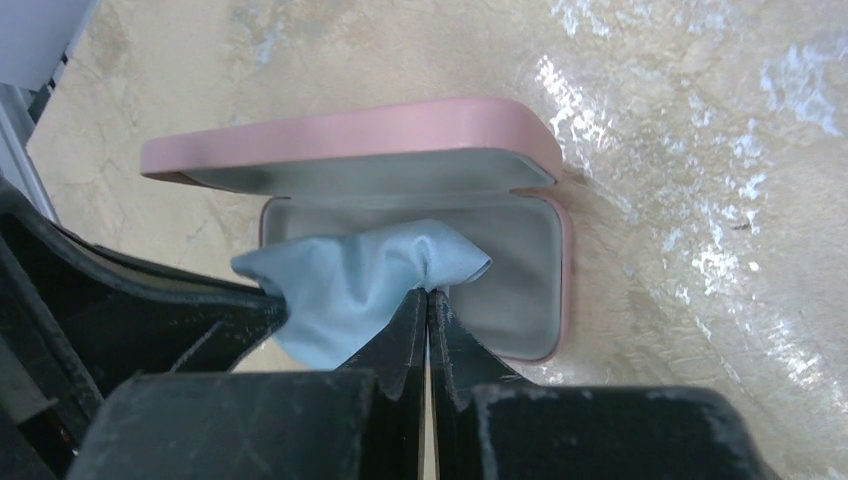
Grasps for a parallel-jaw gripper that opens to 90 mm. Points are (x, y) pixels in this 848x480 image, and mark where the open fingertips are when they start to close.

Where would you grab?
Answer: [[336, 104], [336, 203]]

